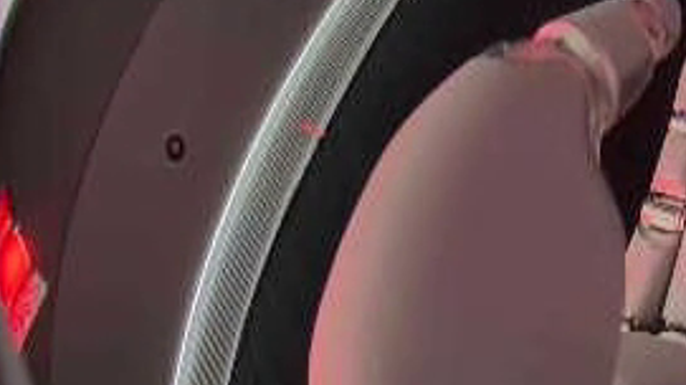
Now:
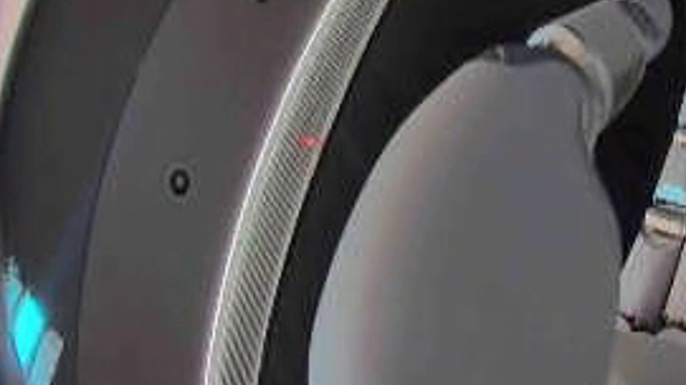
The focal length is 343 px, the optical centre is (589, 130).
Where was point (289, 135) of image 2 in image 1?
[289, 119]
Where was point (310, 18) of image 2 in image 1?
[319, 6]
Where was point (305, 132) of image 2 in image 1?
[304, 118]
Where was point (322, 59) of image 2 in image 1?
[328, 48]
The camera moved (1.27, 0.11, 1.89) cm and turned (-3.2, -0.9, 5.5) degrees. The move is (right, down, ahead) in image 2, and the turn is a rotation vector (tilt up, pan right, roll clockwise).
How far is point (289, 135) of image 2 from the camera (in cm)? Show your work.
Same point in image 1: (289, 119)
Lens distortion: too large to triangulate
Estimated depth ≈ 110.7 cm
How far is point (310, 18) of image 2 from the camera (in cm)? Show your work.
Same point in image 1: (319, 6)
Lens distortion: too large to triangulate
Estimated depth ≈ 119.5 cm
